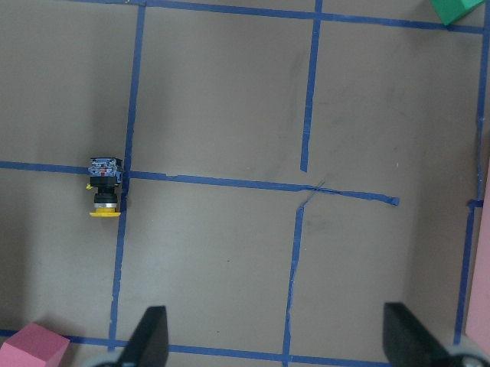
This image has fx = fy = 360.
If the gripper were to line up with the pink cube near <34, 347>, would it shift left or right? left
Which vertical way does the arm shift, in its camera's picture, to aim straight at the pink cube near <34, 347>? down
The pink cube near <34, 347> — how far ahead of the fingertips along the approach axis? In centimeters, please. 26.8
